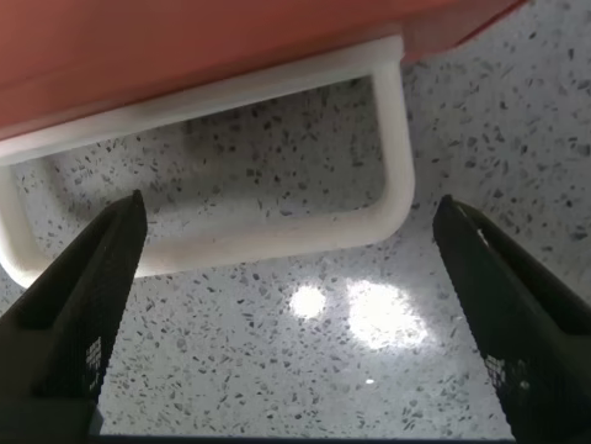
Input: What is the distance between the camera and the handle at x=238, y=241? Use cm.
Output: I'd estimate 12.7 centimetres.
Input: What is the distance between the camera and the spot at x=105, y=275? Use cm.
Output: I'd estimate 8.9 centimetres.
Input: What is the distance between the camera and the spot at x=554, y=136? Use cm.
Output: I'd estimate 15.1 centimetres.
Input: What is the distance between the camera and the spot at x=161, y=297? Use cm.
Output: I'd estimate 18.4 centimetres.
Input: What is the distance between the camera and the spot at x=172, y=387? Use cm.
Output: I'd estimate 19.4 centimetres.
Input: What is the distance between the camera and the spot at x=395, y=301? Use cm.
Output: I'd estimate 17.1 centimetres.
